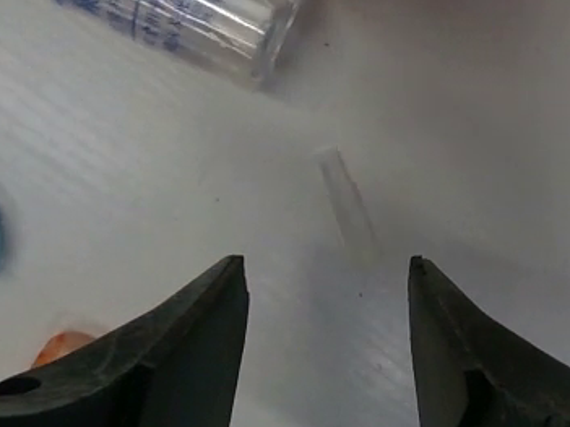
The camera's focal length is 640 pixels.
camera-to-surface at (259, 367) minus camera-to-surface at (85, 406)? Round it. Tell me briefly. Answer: 14 cm behind.
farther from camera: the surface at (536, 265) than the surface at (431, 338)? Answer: Yes.
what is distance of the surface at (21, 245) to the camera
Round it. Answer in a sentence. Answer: The surface at (21, 245) sits about 20 cm away.
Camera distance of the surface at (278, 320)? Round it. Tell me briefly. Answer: Roughly 20 cm.
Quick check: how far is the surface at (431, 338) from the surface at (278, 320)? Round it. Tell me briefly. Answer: Somewhere around 10 cm.
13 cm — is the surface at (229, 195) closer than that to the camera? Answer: No.
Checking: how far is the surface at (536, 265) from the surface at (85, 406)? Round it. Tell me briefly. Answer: About 15 cm apart.
